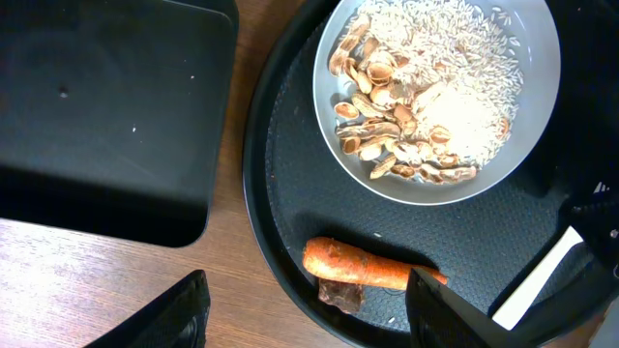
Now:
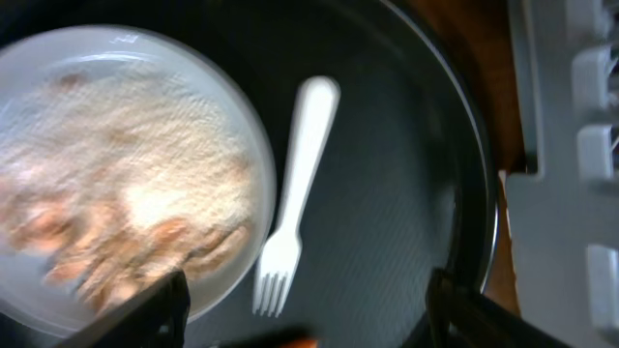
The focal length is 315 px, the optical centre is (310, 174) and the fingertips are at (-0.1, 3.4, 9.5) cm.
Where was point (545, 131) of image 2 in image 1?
out of view
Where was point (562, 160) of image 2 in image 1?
out of view
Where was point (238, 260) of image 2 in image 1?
[452, 188]
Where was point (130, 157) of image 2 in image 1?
[460, 68]
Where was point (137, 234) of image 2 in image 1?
[422, 121]
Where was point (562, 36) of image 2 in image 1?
out of view
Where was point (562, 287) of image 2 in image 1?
out of view
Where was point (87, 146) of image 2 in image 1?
[440, 42]
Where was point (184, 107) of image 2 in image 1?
[504, 64]
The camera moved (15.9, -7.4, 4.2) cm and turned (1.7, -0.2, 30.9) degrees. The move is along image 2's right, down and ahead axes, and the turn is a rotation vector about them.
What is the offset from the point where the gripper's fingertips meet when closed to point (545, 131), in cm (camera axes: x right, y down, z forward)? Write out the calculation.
In image 1: out of view, so can't triangulate
Estimated depth: about 20.2 cm
Right of the camera: about 15.3 cm
Down from the camera: about -2.8 cm
From the fingertips = (right, down, depth) - fingertips = (15.3, -2.8, 20.2) - (-0.1, 3.4, 9.5) = (15.4, -6.2, 10.7) cm
Is that point where the fingertips would close? no
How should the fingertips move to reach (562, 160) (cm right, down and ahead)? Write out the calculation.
In image 1: out of view, so can't triangulate
Estimated depth: about 19.5 cm
Right of the camera: about 15.8 cm
Down from the camera: about -0.8 cm
From the fingertips = (right, down, depth) - fingertips = (15.8, -0.8, 19.5) - (-0.1, 3.4, 9.5) = (15.9, -4.2, 10.0) cm
Is that point where the fingertips would close? no
